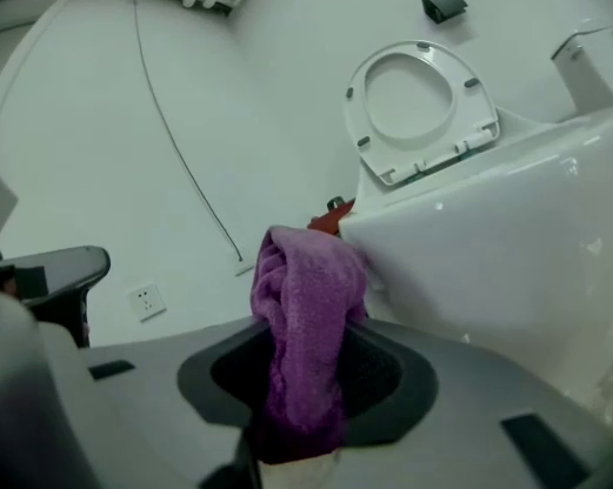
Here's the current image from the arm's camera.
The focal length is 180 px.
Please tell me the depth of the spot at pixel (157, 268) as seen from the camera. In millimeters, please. 435 mm
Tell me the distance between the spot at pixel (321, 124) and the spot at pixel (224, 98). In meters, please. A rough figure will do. 0.55 m
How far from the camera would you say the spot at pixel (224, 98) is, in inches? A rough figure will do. 28 in
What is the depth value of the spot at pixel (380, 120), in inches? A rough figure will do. 15 in
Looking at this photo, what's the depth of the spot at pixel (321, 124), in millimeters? 826 mm
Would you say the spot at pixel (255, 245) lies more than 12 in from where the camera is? yes
